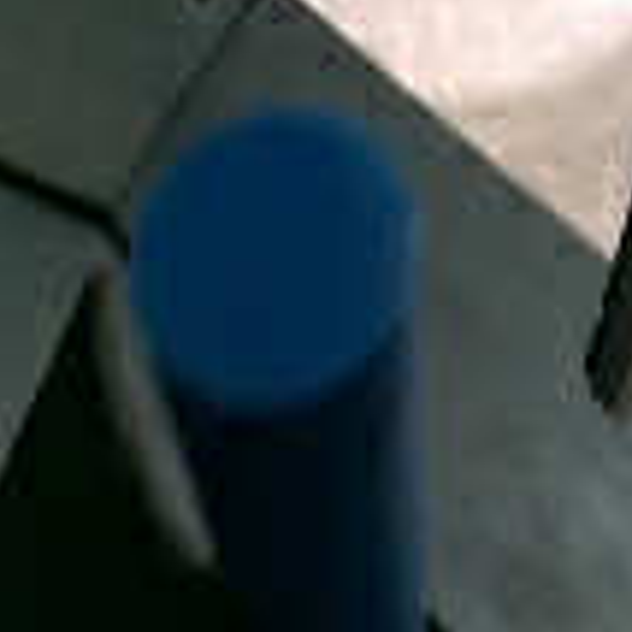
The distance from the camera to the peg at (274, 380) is 118mm.
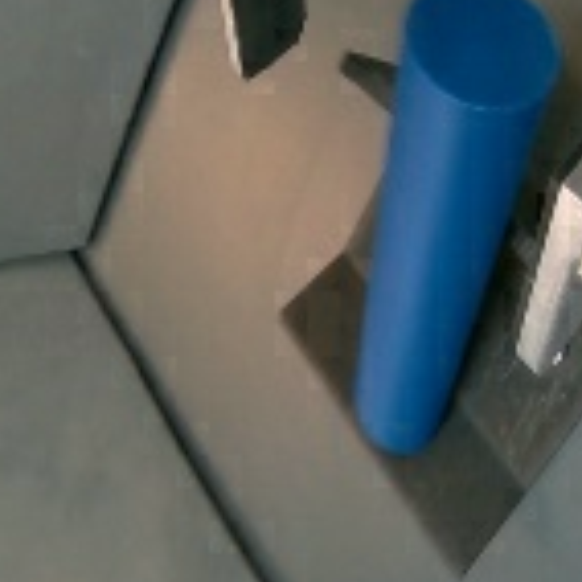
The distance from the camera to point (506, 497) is 265mm.
